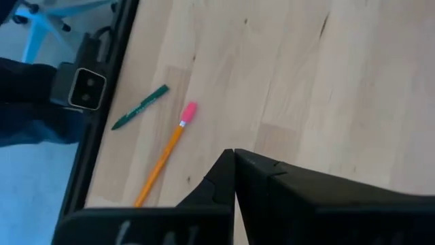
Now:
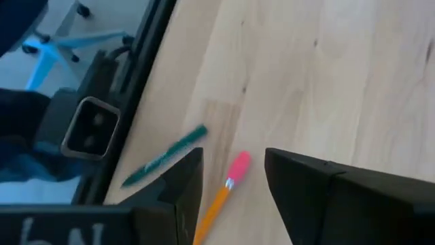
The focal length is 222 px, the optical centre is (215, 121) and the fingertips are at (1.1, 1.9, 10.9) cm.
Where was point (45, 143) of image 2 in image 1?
[56, 100]
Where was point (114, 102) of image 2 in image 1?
[101, 70]
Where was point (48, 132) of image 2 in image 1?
[56, 92]
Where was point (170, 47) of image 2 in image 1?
[141, 25]
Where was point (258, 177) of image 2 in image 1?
[202, 119]
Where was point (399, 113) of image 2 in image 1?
[297, 74]
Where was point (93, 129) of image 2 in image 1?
[87, 89]
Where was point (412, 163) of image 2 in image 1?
[301, 110]
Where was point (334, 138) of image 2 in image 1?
[253, 92]
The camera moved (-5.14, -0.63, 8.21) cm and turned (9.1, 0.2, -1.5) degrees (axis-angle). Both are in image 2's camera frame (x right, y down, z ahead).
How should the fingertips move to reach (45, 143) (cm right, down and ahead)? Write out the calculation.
In image 1: (56, 100)
Lens distortion: small, but the shift is too small to rely on once the turn is undone
Estimated depth ~ 15.2 cm
Right of the camera ~ -11.8 cm
Down from the camera ~ 1.6 cm
From the fingertips = (right, down, depth) - fingertips = (-11.8, 1.6, 15.2) - (1.1, 1.9, 10.9) = (-12.9, -0.3, 4.3) cm
Between the fingers? no
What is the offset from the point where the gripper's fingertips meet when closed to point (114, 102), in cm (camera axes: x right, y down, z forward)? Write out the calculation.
In image 1: (101, 70)
Lens distortion: small, but the shift is too small to rely on once the turn is undone
Estimated depth ~ 19.3 cm
Right of the camera = (x - centre x) * depth / focal length = (114 - 215) * 19.3 / 222 = -8.8 cm
Down from the camera = (y - centre y) * depth / focal length = (102 - 121) * 19.3 / 222 = -1.7 cm
From the fingertips = (right, down, depth) - fingertips = (-8.8, -1.7, 19.3) - (1.1, 1.9, 10.9) = (-9.9, -3.6, 8.4) cm
Between the fingers? no
